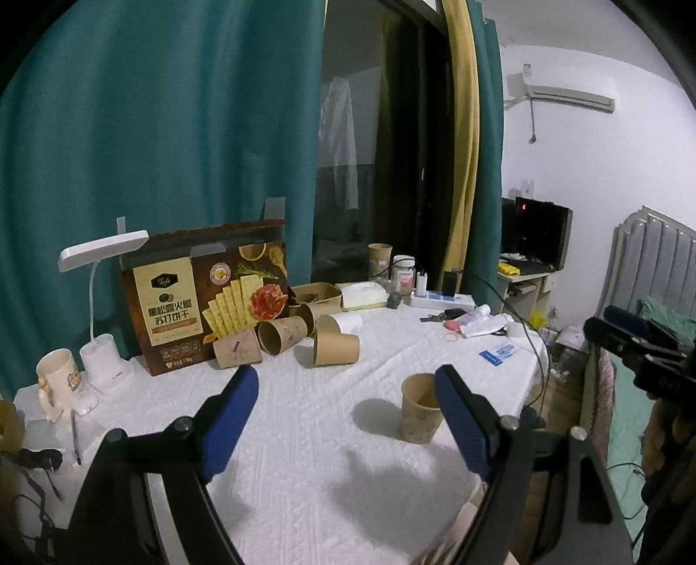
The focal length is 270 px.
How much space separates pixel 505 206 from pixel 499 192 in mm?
583

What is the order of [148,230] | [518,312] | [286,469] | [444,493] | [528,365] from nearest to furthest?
[444,493] → [286,469] → [148,230] → [528,365] → [518,312]

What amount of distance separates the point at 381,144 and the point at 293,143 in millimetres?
910

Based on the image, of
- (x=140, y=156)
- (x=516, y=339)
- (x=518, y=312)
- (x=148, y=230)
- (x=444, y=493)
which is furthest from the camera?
(x=518, y=312)

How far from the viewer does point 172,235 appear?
14.59 inches

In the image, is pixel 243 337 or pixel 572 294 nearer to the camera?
pixel 243 337

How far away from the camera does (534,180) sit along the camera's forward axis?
154.6 centimetres

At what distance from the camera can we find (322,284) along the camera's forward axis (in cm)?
73.6

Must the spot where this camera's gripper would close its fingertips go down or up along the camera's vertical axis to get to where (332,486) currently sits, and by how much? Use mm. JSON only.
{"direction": "down", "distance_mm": 191}

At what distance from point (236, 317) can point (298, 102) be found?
478mm

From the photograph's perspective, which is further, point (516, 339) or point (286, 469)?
point (516, 339)

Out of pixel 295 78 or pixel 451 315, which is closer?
pixel 295 78

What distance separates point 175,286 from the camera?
15.63 inches

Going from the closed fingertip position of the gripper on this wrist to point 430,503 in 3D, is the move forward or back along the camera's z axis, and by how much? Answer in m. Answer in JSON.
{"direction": "forward", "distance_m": 0.100}

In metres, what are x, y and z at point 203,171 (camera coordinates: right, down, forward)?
(-0.300, -0.266, 0.468)

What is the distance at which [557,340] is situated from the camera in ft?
5.018

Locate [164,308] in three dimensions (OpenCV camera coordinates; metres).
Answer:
(-0.316, 0.021, 0.392)

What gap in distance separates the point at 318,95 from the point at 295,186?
227mm

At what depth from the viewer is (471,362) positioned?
1.614 ft

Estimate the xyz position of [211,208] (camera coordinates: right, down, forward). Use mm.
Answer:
(-296, -196, 522)

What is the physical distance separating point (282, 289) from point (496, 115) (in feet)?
4.023

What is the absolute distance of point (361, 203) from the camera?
55.58 inches

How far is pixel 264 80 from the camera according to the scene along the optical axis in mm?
423

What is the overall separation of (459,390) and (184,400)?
0.439 m

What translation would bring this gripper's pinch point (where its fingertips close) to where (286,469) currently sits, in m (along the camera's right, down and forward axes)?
(-0.073, 0.181, 0.147)

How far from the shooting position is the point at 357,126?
1305mm

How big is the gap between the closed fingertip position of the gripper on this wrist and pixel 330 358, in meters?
0.348
